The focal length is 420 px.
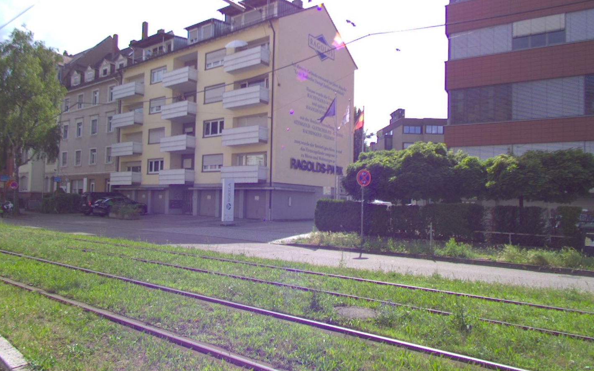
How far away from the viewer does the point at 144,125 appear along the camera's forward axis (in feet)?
128

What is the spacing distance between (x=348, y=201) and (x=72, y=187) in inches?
1477

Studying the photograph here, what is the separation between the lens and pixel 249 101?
30145mm

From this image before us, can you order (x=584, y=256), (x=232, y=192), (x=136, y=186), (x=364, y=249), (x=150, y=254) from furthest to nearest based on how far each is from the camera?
(x=136, y=186)
(x=232, y=192)
(x=364, y=249)
(x=584, y=256)
(x=150, y=254)

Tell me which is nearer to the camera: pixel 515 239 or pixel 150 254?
pixel 150 254

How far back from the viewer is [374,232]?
1899 centimetres

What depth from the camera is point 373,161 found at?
59.7 ft

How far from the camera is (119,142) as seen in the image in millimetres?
41303

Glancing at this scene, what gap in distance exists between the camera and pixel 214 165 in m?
33.5

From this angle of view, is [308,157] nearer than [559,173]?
No

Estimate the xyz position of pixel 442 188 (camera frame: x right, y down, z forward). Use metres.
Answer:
(6.02, 0.12, 17.84)

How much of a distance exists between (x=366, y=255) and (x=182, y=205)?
26.3m

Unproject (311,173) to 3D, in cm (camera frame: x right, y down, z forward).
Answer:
(110, -98, 3376)

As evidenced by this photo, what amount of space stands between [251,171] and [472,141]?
1611 cm

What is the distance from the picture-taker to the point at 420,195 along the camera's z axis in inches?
678

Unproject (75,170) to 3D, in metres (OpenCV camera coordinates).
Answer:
(-25.50, -1.67, 46.18)

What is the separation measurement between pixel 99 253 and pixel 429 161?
12.9 m

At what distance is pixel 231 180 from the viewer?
3077 cm

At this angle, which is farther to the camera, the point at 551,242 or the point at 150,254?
the point at 551,242

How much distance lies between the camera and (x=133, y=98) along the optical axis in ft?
130

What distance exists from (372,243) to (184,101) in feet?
88.3

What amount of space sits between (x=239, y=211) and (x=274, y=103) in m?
8.35

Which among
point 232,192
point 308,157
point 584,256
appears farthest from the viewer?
point 308,157
